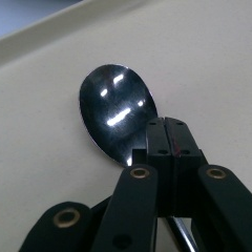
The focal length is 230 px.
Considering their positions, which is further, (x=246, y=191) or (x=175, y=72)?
(x=175, y=72)

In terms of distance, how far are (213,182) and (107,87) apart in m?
0.058

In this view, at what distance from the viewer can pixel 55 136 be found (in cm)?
12.0

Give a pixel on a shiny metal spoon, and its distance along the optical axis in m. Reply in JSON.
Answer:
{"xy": [114, 114], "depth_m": 0.096}

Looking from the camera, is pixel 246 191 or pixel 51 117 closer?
pixel 246 191

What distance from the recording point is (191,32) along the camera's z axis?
0.150 m

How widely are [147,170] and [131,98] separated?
3.8cm

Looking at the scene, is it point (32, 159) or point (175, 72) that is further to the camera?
point (175, 72)

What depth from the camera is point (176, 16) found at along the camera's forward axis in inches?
6.15

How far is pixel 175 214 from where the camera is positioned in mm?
79

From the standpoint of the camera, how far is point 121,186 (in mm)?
65

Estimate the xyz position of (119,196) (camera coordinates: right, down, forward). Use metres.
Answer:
(-0.002, 0.019, 0.061)

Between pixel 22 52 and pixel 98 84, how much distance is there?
69 millimetres

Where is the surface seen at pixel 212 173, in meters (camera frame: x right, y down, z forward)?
(0.028, 0.015, 0.071)

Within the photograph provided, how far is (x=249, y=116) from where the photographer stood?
12.3cm

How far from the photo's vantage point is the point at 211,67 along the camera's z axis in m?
0.137

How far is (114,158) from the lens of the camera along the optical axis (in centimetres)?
9.2

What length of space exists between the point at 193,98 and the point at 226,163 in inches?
1.59
